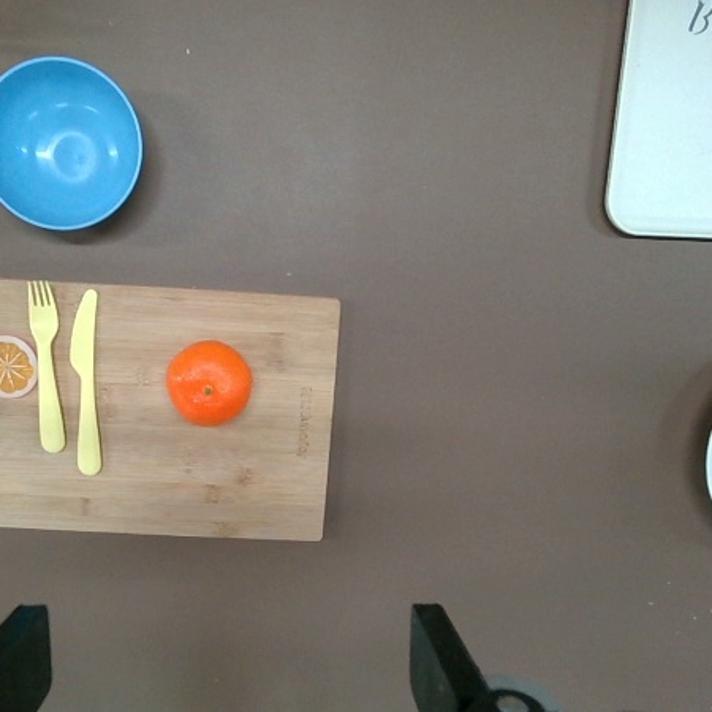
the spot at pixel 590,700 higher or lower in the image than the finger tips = lower
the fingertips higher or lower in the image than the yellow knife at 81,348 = lower
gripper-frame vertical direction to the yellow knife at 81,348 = up
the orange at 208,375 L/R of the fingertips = left
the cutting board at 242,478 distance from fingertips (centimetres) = 43
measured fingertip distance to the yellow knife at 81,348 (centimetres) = 44
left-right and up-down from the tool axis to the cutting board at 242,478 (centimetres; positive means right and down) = -2, 6
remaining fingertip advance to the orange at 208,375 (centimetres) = 36
